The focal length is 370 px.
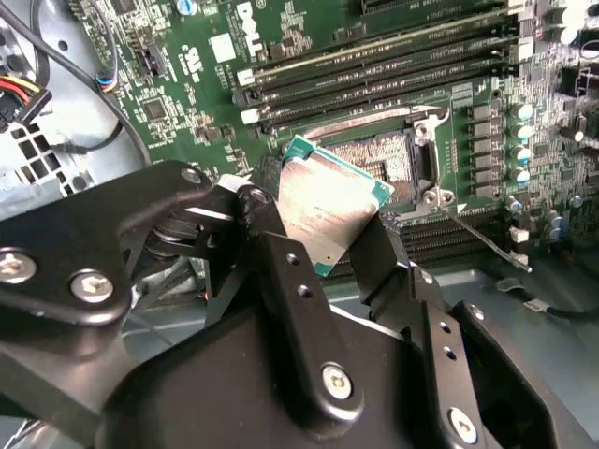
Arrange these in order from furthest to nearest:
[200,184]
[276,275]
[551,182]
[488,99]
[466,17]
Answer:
[551,182] → [488,99] → [466,17] → [200,184] → [276,275]

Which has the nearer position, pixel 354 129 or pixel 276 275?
pixel 276 275

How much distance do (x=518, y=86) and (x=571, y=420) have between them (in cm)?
18.9

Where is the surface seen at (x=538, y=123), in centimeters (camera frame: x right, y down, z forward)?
(14.4, -6.0, 22.0)

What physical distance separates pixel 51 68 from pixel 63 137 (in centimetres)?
4.4

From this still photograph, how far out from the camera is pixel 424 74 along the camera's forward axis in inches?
8.22

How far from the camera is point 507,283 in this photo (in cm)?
25.1

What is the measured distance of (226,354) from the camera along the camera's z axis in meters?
0.07

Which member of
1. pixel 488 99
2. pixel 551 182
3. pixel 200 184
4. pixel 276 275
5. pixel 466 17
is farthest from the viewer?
pixel 551 182

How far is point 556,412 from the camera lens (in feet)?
0.27

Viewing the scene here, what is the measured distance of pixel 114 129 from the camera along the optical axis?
24.0 cm

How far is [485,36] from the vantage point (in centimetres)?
19.7

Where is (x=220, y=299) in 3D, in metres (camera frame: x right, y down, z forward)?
(-0.022, 0.022, 0.107)

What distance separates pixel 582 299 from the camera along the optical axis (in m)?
0.23

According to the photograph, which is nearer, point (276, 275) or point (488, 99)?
point (276, 275)

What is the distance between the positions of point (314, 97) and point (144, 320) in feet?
0.76

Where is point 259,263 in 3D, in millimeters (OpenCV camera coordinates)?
(-9, 10, 91)

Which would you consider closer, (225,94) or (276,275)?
(276,275)

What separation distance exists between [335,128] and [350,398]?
185 mm

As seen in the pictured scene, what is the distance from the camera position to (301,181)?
148 mm

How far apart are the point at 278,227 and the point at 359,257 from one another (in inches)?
1.97

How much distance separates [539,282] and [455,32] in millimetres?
170

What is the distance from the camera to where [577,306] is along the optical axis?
0.22m
